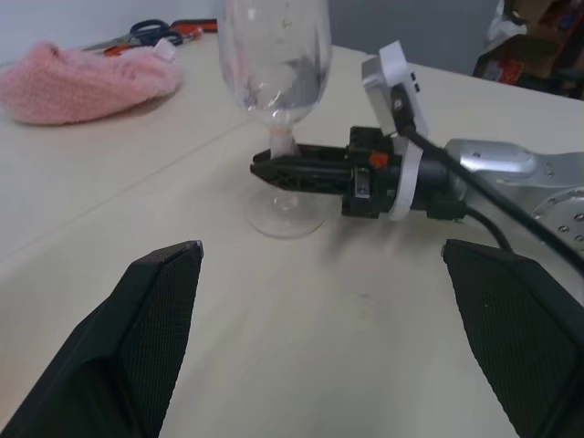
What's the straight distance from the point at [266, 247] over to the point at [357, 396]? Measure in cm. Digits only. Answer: 12.1
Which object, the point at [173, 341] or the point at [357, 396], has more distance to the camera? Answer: point at [357, 396]
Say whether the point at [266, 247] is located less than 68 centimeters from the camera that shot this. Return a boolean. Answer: true
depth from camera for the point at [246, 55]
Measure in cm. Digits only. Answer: 20.1
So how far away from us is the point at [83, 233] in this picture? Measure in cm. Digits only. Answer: 27.3
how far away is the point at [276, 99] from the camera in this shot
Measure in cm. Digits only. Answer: 21.2
